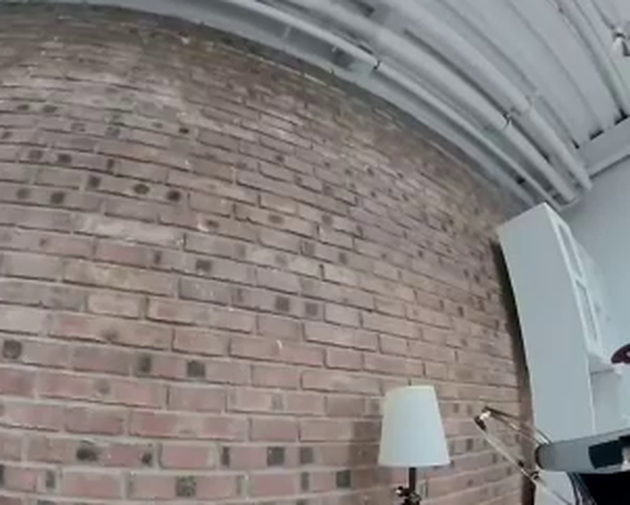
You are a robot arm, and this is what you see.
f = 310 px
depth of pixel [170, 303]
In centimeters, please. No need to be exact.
Roughly 59 centimeters.
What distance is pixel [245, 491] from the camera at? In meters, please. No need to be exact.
Approximately 0.48 meters.
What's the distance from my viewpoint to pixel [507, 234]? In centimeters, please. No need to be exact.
Around 147 centimeters.
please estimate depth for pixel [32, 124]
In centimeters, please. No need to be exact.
I'd say 62 centimeters.
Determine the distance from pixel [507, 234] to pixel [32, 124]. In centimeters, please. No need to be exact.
I'd say 180 centimeters.
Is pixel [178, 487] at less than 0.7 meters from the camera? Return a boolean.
true
